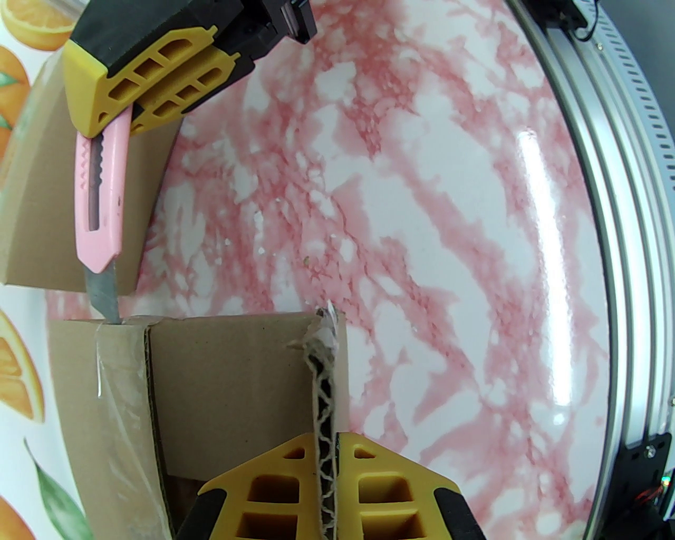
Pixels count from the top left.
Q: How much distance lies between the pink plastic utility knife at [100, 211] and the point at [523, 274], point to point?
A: 265mm
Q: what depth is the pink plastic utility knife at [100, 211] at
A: 112mm
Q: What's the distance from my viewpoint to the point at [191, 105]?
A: 134mm
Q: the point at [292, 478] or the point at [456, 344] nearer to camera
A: The point at [292, 478]
